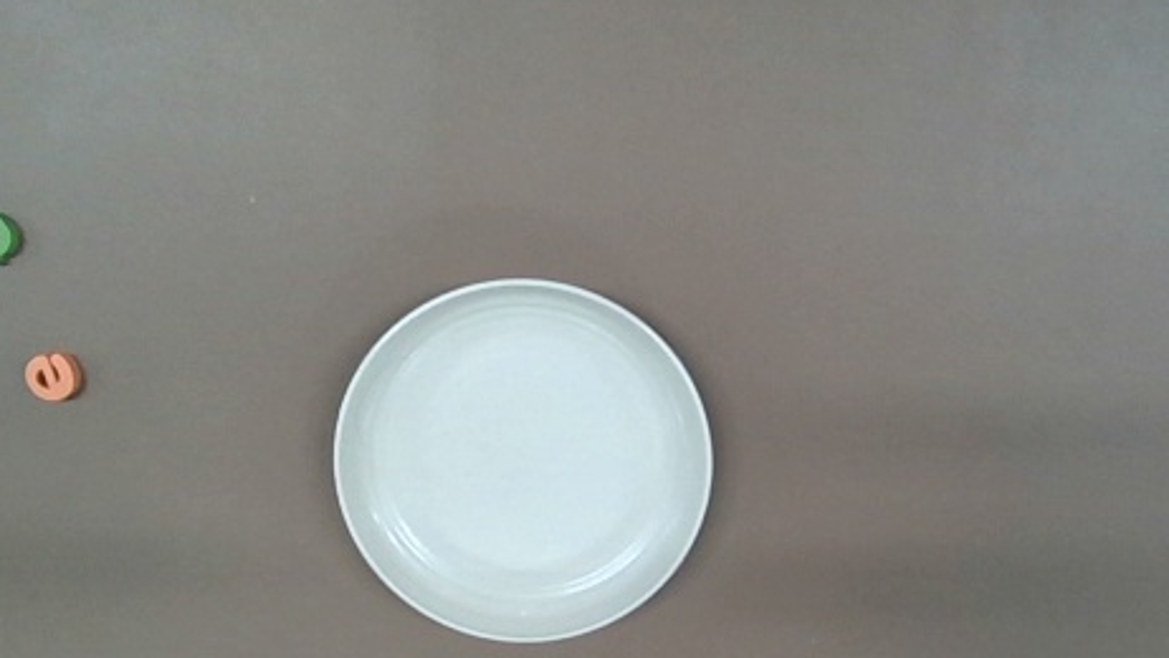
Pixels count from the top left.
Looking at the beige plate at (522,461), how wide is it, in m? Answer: 0.201 metres
